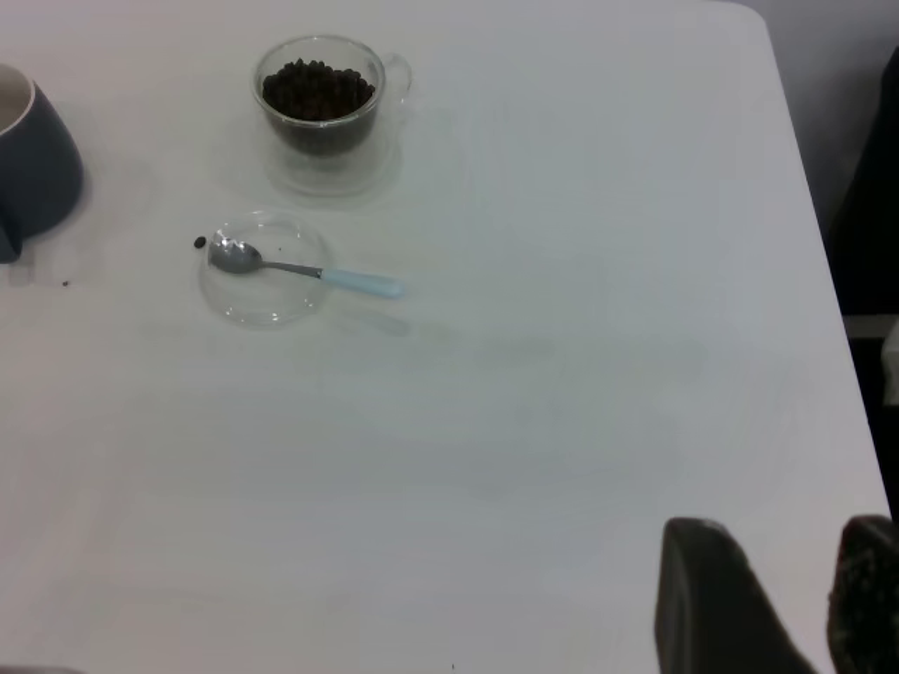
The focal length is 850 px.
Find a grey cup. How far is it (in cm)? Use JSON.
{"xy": [42, 174], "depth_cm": 54.4}
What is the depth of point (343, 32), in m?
0.700
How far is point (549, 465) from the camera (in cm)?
50.4
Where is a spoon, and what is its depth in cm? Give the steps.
Position in the image: (232, 256)
Opposite edges: (210, 250), (398, 297)
Apparent span = sqrt((398 - 210)^2 + (297 - 250)^2) = 194 px
Actual span ≈ 12.8 cm
Distance = focal length * actual span / apparent span = 850 * 12.8 / 194 = 56.1 cm
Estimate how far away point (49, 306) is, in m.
0.548
